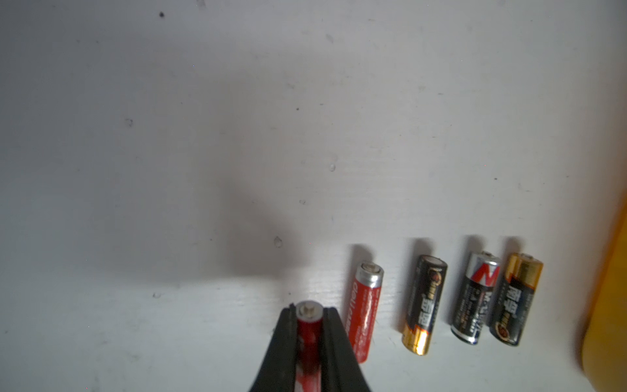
- viewer distance to the red battery at [308, 325]: 8.1 centimeters.
- the point at [463, 289] z distance from camera: 12.7 centimeters.
- estimated 3D distance, the point at [343, 56] to the point at [228, 313]: 13.2 centimeters.
- camera distance the point at [564, 184] minus the point at [206, 221]: 2.4 centimeters.
- the point at [228, 313] z-depth: 11.4 centimeters.
- depth of the point at [425, 32]: 10.5 centimeters.
- depth at the point at [343, 56]: 10.2 centimeters.
- the point at [314, 165] distance from viewpoint: 10.8 centimeters.
